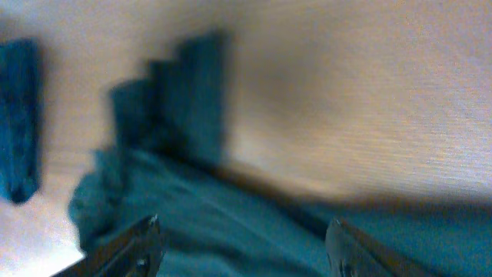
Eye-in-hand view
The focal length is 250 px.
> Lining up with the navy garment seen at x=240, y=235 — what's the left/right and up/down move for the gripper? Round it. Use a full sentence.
To point right at the navy garment seen at x=240, y=235, I need to shift 0 cm to the left and 9 cm down.
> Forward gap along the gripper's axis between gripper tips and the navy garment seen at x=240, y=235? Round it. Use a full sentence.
The axial distance from the jaws to the navy garment seen at x=240, y=235 is 9 cm.
